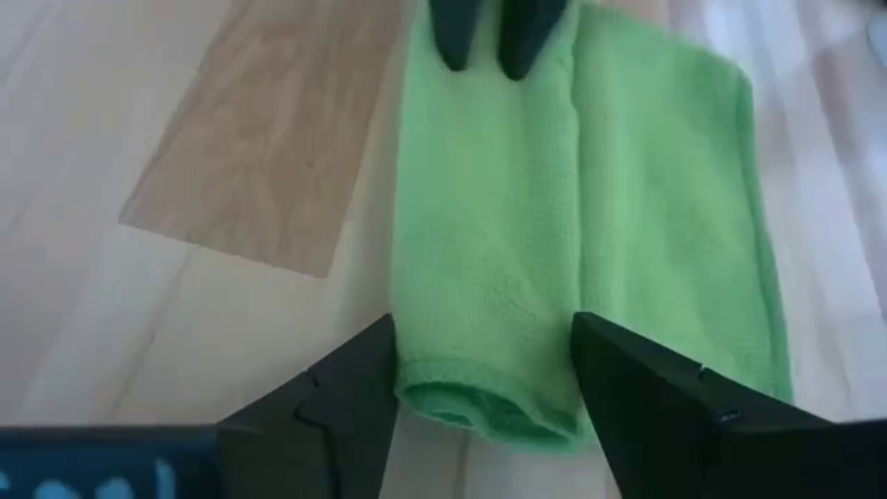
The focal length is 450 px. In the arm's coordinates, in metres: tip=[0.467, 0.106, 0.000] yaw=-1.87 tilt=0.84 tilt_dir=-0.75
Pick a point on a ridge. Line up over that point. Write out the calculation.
Ridge: pixel (485, 279)
Going straight down, the gripper lands at: (484, 327)
Offset right in the image ~ 0.001 m
Offset up in the image ~ 0.013 m
Image right, in the arm's axes = (cos(yaw), sin(yaw)) = (cos(-1.87), sin(-1.87)) = (-0.295, -0.956)
Image up, in the arm's axes = (-sin(yaw), cos(yaw)) = (0.956, -0.295)
Move = offset right * image right + offset up * image up = 0.001 * (-0.295, -0.956) + 0.013 * (0.956, -0.295) = (0.012, -0.005) m
Target = tip + move = (0.467, 0.106) + (0.012, -0.005) = (0.479, 0.101) m
Length of the move = sqrt(0.012**2 + (-0.005)**2) = 0.013 m
Lined up already (within 0.02 m)? 0.013 < 0.02, so yes
